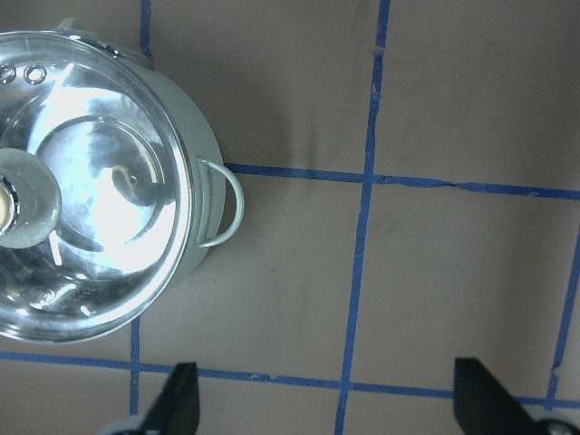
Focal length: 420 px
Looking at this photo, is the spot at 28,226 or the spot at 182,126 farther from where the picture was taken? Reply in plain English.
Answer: It would be the spot at 182,126.
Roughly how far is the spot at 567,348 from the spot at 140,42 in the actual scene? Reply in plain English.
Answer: It's about 569 millimeters.
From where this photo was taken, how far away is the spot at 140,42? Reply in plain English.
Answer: Around 432 millimeters.
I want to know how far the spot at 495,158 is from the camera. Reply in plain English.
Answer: Around 439 millimeters.
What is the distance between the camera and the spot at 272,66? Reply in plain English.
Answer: It's about 432 millimeters away.
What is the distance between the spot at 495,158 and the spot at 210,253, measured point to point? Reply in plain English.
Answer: Just about 321 millimeters.
